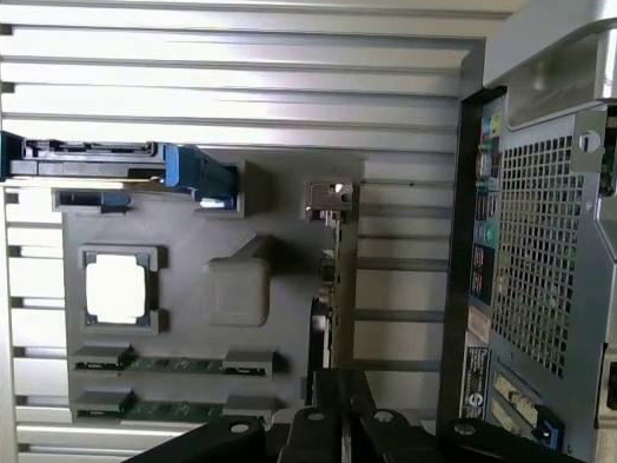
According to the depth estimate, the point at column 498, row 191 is 28.8 cm from the camera.
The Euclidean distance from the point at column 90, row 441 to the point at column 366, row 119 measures 33.0 cm.
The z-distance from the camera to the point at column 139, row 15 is 33.7 cm.
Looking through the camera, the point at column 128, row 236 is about 33.9 cm away.
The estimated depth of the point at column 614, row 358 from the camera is 17.9 cm.
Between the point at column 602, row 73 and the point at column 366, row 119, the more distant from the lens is the point at column 366, row 119.
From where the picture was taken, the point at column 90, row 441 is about 35.8 cm away.
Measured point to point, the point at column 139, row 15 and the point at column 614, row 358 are 35.4 cm apart.
